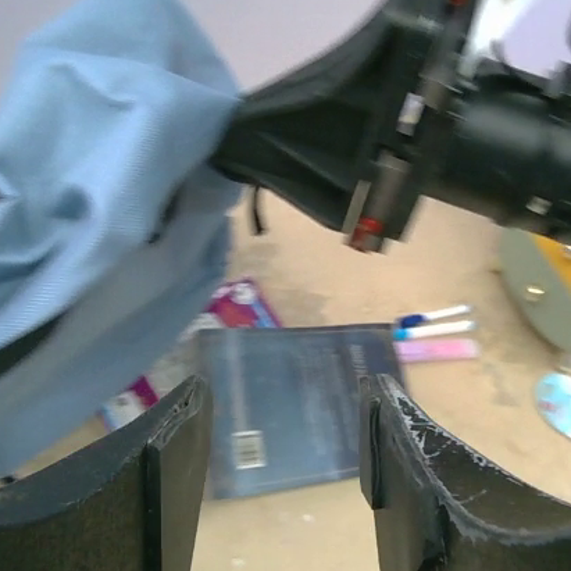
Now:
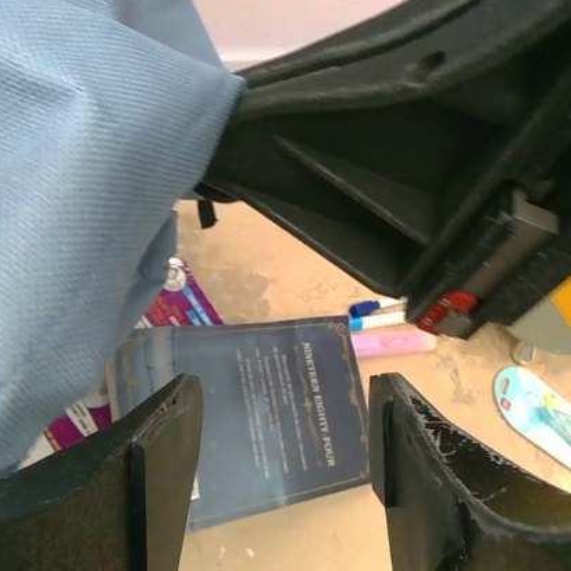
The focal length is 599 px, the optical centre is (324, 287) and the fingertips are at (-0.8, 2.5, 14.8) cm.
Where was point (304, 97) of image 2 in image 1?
[271, 106]
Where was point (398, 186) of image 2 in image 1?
[330, 157]
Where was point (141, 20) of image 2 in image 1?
[186, 71]
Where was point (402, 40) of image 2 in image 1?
[323, 72]
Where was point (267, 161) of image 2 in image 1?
[257, 148]
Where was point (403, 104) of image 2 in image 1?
[321, 106]
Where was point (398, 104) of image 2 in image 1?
[317, 106]
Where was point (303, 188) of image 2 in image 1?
[281, 164]
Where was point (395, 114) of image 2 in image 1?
[321, 113]
